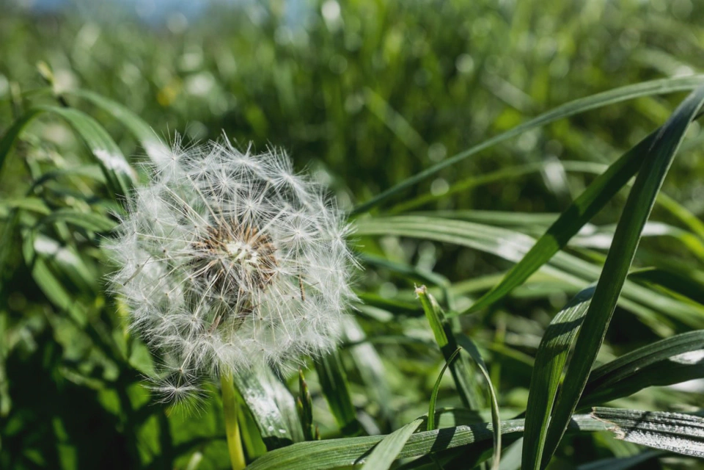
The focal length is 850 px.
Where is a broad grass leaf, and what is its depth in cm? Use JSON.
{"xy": [337, 393], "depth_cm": 17.9}
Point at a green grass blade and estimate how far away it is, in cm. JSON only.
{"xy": [449, 349], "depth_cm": 16.9}
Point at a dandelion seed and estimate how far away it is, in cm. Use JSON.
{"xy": [231, 264], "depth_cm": 15.4}
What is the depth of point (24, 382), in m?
0.21
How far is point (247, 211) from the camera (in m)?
0.17
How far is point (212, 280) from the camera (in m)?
0.15
